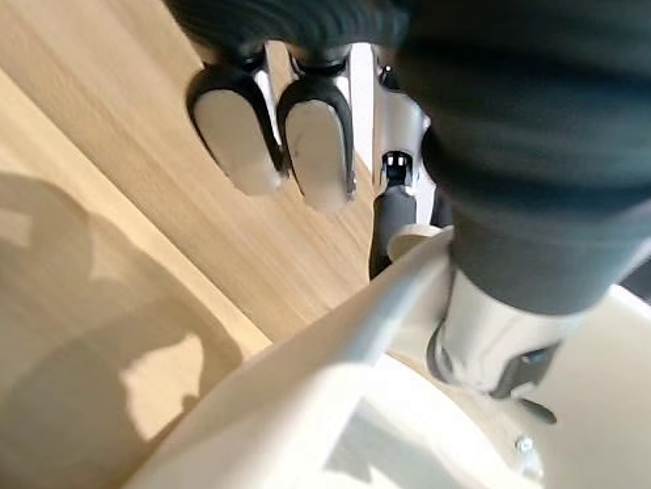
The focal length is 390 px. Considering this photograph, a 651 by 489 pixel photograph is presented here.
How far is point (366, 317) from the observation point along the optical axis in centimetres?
7.3

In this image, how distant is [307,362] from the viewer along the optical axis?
0.077 m

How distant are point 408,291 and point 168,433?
3.14 inches

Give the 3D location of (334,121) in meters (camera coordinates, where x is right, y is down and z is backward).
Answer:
(0.002, -0.029, -0.093)

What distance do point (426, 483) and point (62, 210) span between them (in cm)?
16.0

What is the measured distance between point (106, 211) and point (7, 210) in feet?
0.080

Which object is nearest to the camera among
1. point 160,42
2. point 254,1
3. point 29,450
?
point 254,1

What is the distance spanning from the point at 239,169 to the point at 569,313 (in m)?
0.081

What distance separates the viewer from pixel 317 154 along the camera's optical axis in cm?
9.9

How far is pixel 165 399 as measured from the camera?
0.116 meters

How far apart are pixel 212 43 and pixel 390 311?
0.203ft

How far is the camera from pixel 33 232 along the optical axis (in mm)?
107

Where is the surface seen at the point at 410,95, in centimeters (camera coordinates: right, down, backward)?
(1.3, -2.3, -6.0)

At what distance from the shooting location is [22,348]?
0.096 m

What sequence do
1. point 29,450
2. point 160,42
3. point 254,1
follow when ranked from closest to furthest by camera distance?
1. point 254,1
2. point 29,450
3. point 160,42

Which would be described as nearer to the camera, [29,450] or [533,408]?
[29,450]

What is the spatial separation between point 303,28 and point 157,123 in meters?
0.079

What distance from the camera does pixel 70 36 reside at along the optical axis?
0.385ft

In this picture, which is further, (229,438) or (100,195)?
(100,195)

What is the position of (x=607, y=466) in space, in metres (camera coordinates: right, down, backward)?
(0.094, 0.074, -0.126)

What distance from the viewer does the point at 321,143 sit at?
3.83 inches

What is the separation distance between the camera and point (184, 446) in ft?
0.310

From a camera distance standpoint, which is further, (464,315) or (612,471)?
(612,471)
